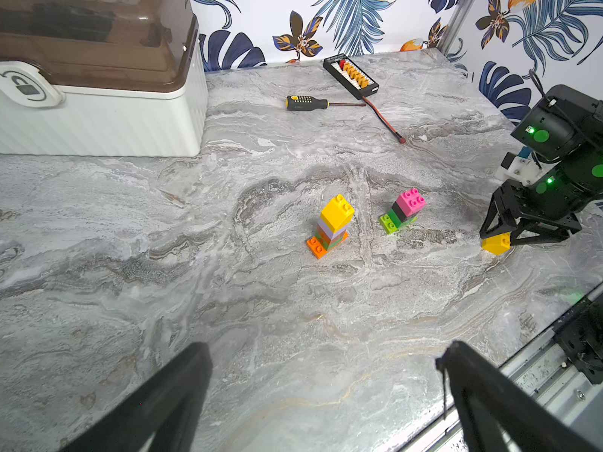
Q: how far till the fingertips are even with the green brick at (x=386, y=222)
Report lengths in centimeters. Round it.
A: Moving straight along its axis, the tool tip reaches the level of the green brick at (x=386, y=222) after 32 cm.
Q: How far in front of the end effector tip, along its axis, is the yellow top brick at (x=338, y=212) (centimeters)? Round it.
A: The yellow top brick at (x=338, y=212) lies ahead of the gripper tips, along the gripper axis, by 24 cm.
Q: Does the ray from the fingers go within 4 cm of the yellow top brick at (x=338, y=212)? Write 1 for yes and 0 for no.
A: 0
